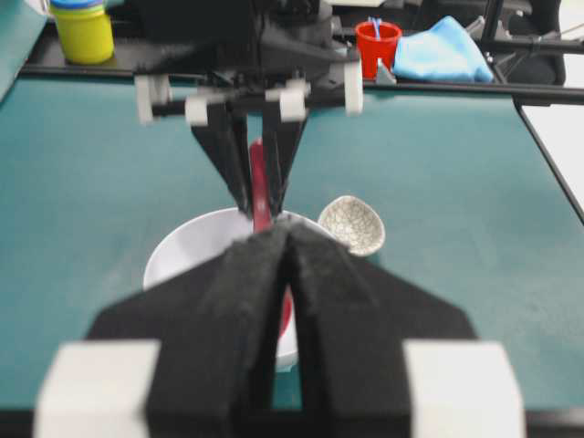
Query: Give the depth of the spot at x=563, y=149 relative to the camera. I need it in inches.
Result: 29.0 in
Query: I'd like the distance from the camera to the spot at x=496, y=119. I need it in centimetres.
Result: 78.1 cm
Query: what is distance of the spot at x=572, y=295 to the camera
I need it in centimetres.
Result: 52.1 cm
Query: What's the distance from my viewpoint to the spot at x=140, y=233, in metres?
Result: 0.566 m
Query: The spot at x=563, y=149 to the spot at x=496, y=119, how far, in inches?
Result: 3.7 in
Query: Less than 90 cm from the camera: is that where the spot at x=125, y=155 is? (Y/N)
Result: Y
